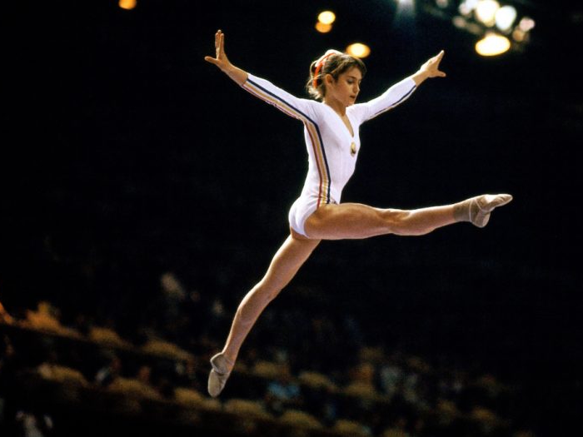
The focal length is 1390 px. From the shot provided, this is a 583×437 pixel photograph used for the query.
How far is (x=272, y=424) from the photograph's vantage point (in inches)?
488

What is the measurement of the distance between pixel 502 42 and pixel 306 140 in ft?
22.7

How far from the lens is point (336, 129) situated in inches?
272

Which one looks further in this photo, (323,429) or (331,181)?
(323,429)

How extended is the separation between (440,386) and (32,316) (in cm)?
586

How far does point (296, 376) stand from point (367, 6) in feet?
13.2

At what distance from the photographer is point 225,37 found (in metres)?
14.6

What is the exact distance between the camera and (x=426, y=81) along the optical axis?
647 inches

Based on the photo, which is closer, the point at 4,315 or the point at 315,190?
the point at 315,190

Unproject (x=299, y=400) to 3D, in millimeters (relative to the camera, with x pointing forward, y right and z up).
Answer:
(13656, 78, -1796)

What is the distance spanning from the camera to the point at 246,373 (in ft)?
41.9

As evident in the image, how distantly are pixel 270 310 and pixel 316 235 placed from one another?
32.0 ft

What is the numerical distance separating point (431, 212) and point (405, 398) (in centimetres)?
941

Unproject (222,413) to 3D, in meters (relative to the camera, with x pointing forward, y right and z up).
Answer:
(12.17, -0.60, -1.71)

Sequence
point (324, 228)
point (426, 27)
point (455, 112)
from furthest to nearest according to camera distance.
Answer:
point (455, 112) → point (426, 27) → point (324, 228)

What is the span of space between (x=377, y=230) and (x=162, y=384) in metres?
6.29

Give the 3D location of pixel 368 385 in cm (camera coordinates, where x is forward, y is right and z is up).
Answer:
(1529, 85, -185)

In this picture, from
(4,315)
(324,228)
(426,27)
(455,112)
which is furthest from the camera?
(455,112)

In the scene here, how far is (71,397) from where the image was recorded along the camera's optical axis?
36.5 feet

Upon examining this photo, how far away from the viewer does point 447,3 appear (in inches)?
522

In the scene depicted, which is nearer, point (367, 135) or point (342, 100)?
point (342, 100)

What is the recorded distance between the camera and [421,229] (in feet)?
20.5

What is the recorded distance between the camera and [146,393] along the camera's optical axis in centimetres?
1204
